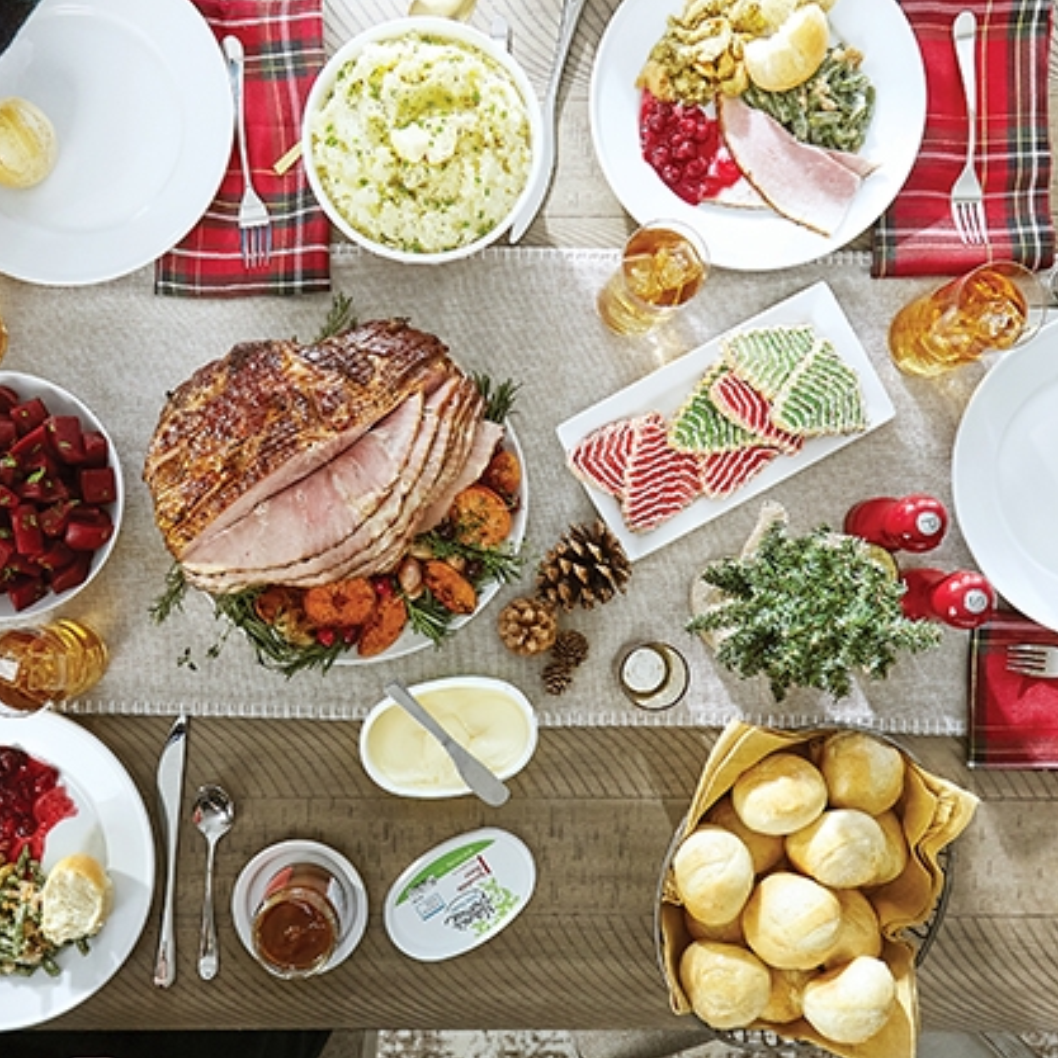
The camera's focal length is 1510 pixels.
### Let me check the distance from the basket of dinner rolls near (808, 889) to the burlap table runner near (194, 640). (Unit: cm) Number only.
51

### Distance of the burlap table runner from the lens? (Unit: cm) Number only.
123

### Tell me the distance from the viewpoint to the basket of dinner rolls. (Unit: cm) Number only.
111

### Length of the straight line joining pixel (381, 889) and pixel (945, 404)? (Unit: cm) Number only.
60

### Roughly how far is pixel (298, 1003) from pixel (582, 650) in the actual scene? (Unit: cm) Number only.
37

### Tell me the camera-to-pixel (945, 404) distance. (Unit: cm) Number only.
122

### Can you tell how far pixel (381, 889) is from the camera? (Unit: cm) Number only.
123

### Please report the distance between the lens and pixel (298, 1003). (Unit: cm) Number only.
124

